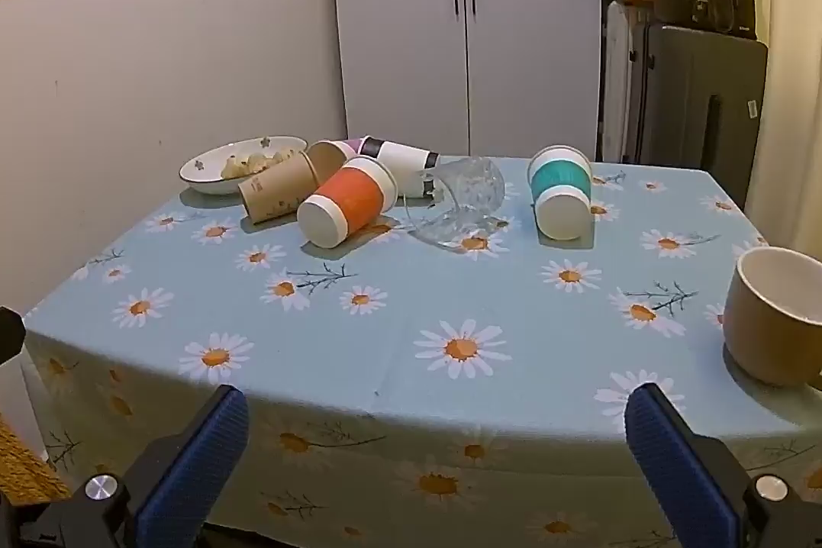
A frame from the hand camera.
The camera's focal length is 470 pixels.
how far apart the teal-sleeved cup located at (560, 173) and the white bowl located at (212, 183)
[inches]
17.5

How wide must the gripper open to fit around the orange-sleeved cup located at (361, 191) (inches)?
2.4

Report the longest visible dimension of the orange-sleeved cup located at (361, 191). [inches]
4.3

